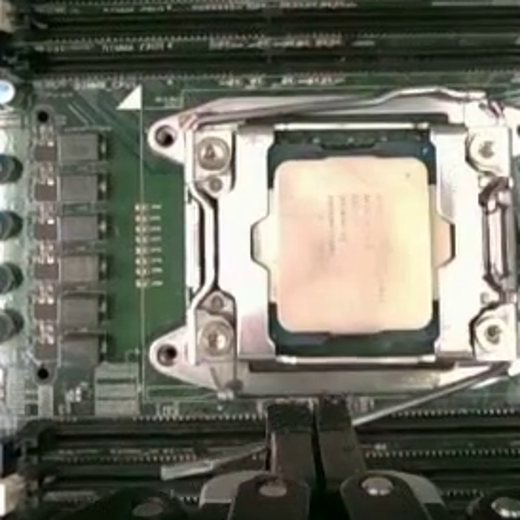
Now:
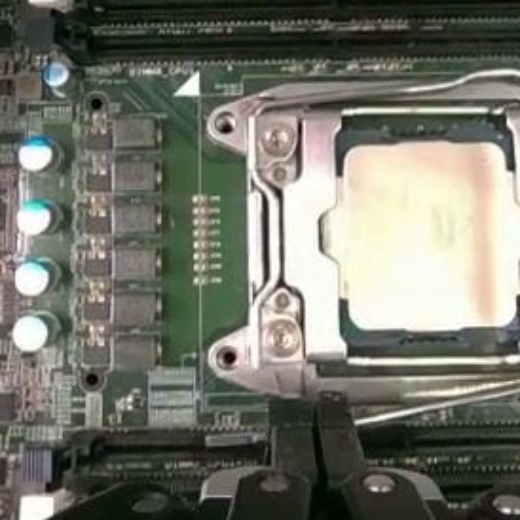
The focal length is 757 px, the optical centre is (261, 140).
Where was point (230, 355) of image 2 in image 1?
[170, 353]
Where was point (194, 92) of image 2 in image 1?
[136, 105]
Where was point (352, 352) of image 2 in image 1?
[280, 351]
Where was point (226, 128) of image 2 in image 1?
[167, 140]
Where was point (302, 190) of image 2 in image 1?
[236, 201]
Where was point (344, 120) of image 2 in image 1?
[276, 134]
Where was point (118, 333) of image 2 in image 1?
[67, 331]
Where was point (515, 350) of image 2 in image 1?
[430, 350]
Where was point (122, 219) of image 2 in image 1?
[67, 227]
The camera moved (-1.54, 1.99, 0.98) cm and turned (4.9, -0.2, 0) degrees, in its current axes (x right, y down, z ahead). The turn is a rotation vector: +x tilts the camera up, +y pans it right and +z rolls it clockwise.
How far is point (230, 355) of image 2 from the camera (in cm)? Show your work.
Same point in image 1: (170, 353)
Lens distortion: small
Corrected for the turn = (170, 353) rotated by (-4.9, 0.2, 0) degrees = (170, 425)
Parallax in y = 425 - 355 = 70 px
Pixels from centre = 425 - 140 = 285 px
Depth = (focal length * move down - pixels from centre * move ahead) / parallax = (757 * 1.99 - 285 * 0.98) / 70 = (1506.43 - 279.3) / 70 = 1227.13 / 70 = 17.5 cm
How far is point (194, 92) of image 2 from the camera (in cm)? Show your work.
Same point in image 1: (136, 105)
Lens distortion: small
Corrected for the turn = (136, 105) rotated by (-4.9, 0.2, 0) degrees = (139, 170)
Parallax in y = 170 - 92 = 78 px
Pixels from centre = 170 - 140 = 30 px
Depth = (focal length * move down - pixels from centre * move ahead) / parallax = (757 * 1.99 - 30 * 0.98) / 78 = (1506.43 - 29.4) / 78 = 1477.03 / 78 = 18.9 cm
